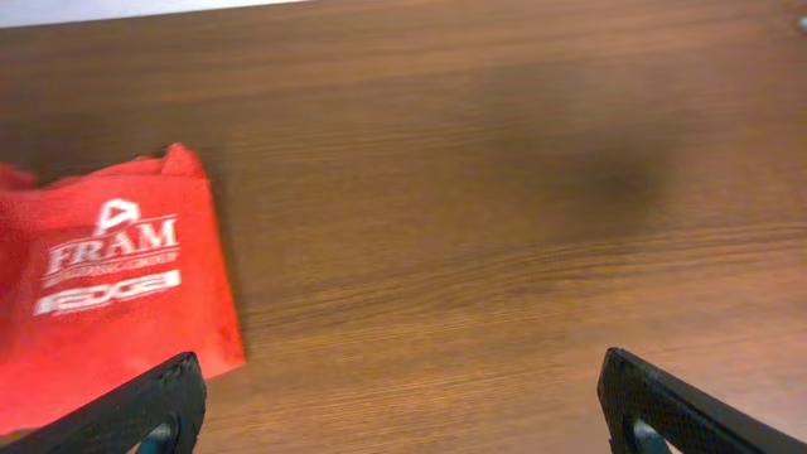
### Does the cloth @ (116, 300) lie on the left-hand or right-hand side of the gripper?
left

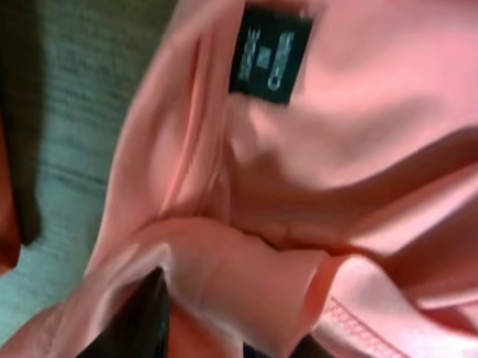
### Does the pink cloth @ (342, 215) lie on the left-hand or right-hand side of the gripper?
right

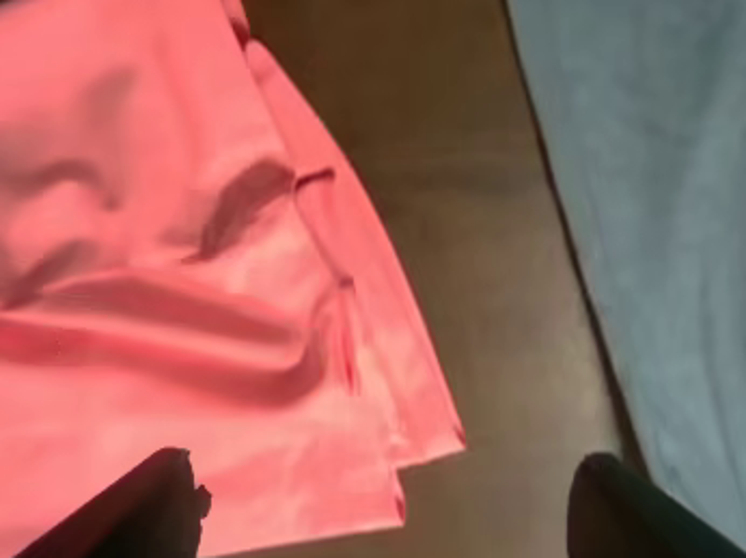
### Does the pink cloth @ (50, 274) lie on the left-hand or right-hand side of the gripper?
left

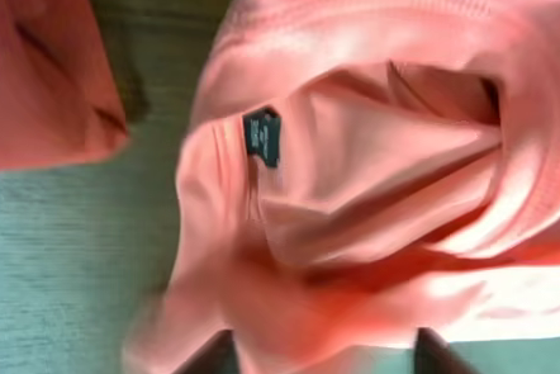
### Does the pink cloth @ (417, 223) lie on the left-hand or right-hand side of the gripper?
right

